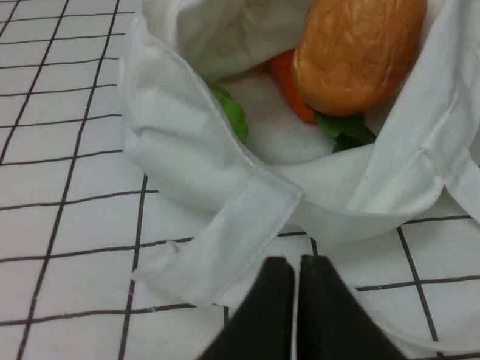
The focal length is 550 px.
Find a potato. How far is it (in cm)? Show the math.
Position in the image: (360, 26)
Endpoints: (310, 11), (418, 55)
Apparent span = √((418 - 310)² + (55 - 11)²) = 117 px
Actual span ≈ 6.3 cm
Depth = focal length · actual span / apparent span = 550 · 6.3 / 117 = 29.6 cm
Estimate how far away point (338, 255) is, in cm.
28.9
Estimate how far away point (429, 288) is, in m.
0.274
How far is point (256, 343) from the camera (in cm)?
8.1
